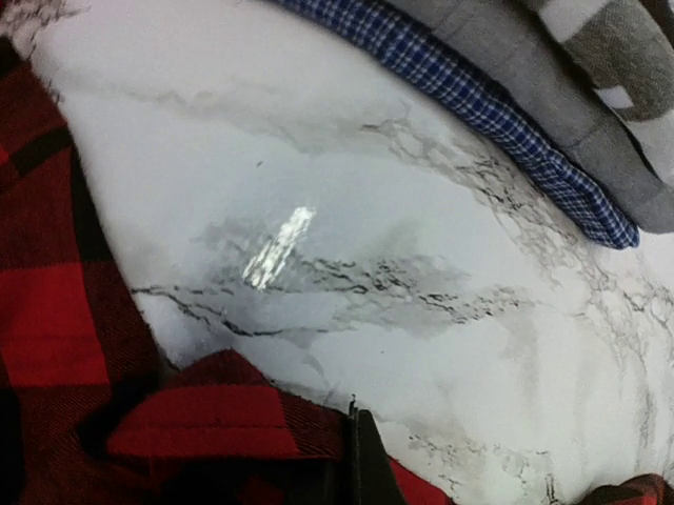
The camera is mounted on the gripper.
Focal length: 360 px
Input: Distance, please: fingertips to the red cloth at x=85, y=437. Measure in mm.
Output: 70
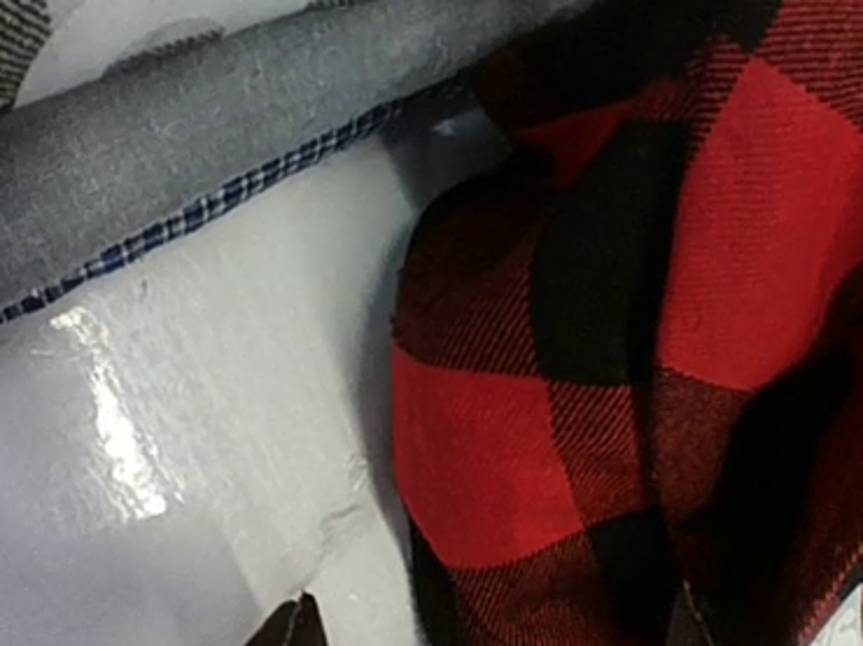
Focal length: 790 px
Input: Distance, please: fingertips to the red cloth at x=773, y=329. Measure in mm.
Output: 54
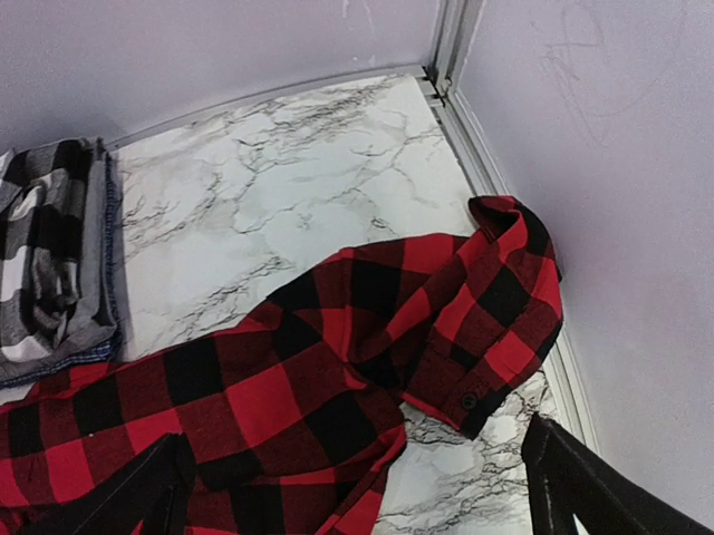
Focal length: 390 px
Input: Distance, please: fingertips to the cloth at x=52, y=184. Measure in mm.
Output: 309
